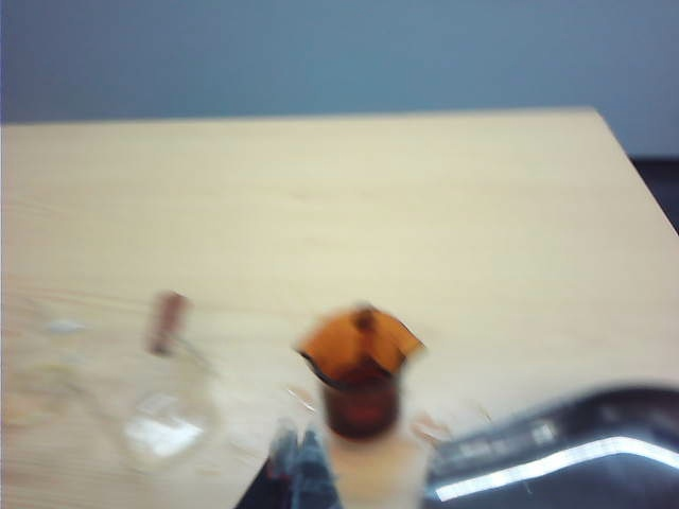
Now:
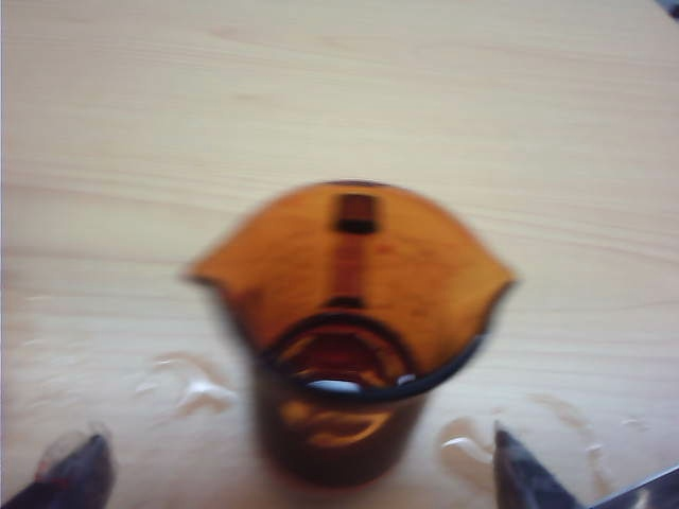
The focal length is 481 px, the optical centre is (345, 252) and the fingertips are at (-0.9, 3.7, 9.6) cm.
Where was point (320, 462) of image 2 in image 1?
[354, 428]
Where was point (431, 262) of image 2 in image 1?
[390, 338]
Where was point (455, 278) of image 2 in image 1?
[399, 343]
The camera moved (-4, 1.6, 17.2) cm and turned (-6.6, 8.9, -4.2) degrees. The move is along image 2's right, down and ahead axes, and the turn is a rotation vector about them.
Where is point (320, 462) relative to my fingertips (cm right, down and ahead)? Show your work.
In image 1: (354, 428)
Lens distortion: small
With the camera's turn undone = (354, 428) rotated by (6.6, -8.9, 4.2) degrees = (269, 366)
Shift in y = 366 − 462 = -96 px
Pixels from centre = 366 − 252 = 114 px
Depth = (focal length × move down − pixels from centre × move ahead) ÷ shift = (481 × 1.6 − 114 × 17.2) ÷ (-96) = (769.6 − 1960.8) ÷ (-96) = -1191.2 ÷ (-96) = 12.4 cm
Right of the camera = (x − centre x) × depth ÷ focal length = (320 − 345) × 12.4 ÷ 481 = -0.6 cm
Down from the camera = (y − centre y) × depth ÷ focal length = (462 − 252) × 12.4 ÷ 481 = 5.4 cm
From the fingertips = (right, down, depth) − fingertips = (-0.6, 5.4, 12.4) − (-0.9, 3.7, 9.6) = (0.3, 1.7, 2.8) cm
Is that point where the fingertips would close? no
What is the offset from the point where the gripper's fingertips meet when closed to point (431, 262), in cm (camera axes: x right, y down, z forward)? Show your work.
In image 1: (390, 338)
Lens distortion: small
With the camera's turn undone = (390, 338) rotated by (6.6, -8.9, 4.2) degrees = (311, 282)
Shift in x = 311 − 431 = -120 px
Pixels from centre = 311 − 345 = -34 px
Depth = (focal length × move right − pixels from centre × move ahead) ÷ shift = (481 × (-4) − (-34) × 17.2) ÷ (-120) = (-1924 − (-584.8)) ÷ (-120) = -1339.2 ÷ (-120) = 11.2 cm
Right of the camera = (x − centre x) × depth ÷ focal length = (431 − 345) × 11.2 ÷ 481 = 2.0 cm
Down from the camera = (y − centre y) × depth ÷ focal length = (262 − 252) × 11.2 ÷ 481 = 0.2 cm
From the fingertips = (right, down, depth) − fingertips = (2.0, 0.2, 11.2) − (-0.9, 3.7, 9.6) = (2.9, -3.5, 1.6) cm
Is that point where the fingertips would close? no
